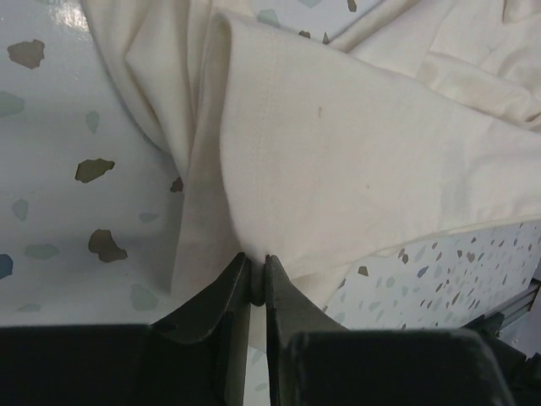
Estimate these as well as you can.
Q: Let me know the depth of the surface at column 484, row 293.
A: ~19.6 inches.
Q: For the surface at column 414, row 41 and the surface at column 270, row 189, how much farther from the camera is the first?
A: ~1.5 inches.
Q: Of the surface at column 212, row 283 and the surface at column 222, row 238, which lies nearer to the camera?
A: The surface at column 212, row 283.
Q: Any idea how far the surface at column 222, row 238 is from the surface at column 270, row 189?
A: ~1.2 inches.
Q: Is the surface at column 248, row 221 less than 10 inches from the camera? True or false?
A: True.
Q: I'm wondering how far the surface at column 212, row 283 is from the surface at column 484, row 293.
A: ~20.9 inches.
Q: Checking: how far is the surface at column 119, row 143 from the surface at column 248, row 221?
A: ~2.5 inches.
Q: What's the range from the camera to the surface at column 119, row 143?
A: ~5.4 inches.
